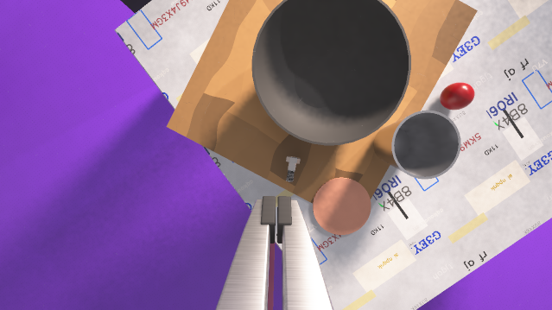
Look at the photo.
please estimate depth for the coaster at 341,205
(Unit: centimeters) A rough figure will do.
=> Around 35 centimetres.
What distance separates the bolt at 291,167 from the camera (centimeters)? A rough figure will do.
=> 33 centimetres.
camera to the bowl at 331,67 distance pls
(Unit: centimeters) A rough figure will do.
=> It's roughly 33 centimetres from the lens.
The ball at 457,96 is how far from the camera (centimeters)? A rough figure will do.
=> That's 30 centimetres.
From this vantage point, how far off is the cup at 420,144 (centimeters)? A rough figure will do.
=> Maybe 32 centimetres.
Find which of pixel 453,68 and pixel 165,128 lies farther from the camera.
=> Pixel 165,128.
